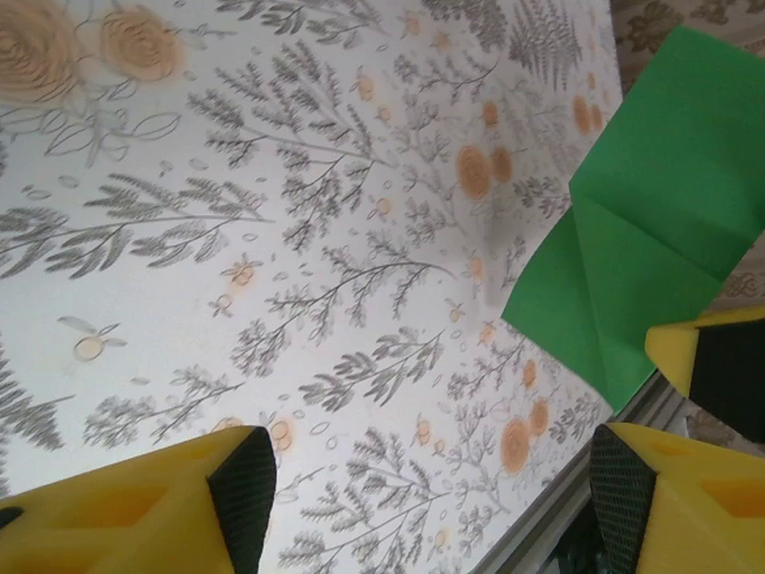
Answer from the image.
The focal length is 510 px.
Work out how far left or right the green paper sheet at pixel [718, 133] is from the claw. Use centimeters. Tell me briefly.
Answer:
Around 14.0 cm to the right.
In the wrist camera image, does the gripper need to move up or down to point straight at the green paper sheet? Tell me briefly.
Answer:
Needs to go up.
how far do I still have to push forward to be even with the green paper sheet
Use centimeters. Tell me briefly.
Answer:
About 17.6 cm along the axis.
